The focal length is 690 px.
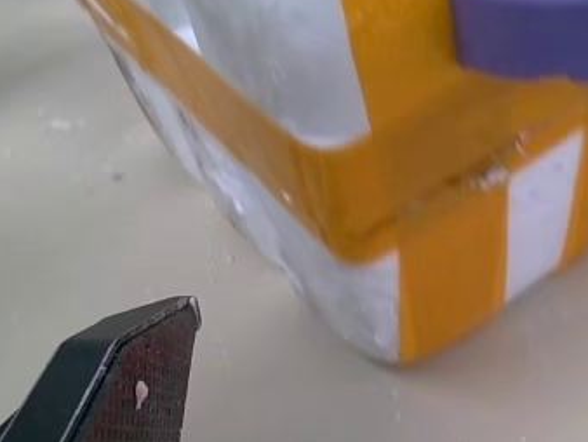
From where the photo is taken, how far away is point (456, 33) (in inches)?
6.73

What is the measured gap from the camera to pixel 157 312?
0.293 feet

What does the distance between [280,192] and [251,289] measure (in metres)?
0.101

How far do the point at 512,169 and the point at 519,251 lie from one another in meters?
0.048

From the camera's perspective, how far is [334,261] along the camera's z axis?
22.9 centimetres

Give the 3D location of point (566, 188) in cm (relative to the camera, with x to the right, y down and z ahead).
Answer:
(10.4, -1.2, 25.8)

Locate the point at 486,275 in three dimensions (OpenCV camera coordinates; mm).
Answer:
(75, 21, 262)

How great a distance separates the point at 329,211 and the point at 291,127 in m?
0.030

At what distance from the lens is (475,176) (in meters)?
0.220

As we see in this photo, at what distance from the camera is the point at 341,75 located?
0.548ft

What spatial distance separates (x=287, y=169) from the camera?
213mm

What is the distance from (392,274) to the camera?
23.0 cm

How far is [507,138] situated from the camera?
216 millimetres

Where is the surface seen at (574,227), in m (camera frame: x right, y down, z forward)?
(0.117, 0.002, 0.279)

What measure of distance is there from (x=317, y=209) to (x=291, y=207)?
27 millimetres

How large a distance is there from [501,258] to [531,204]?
0.081 feet

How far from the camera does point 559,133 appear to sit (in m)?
0.232
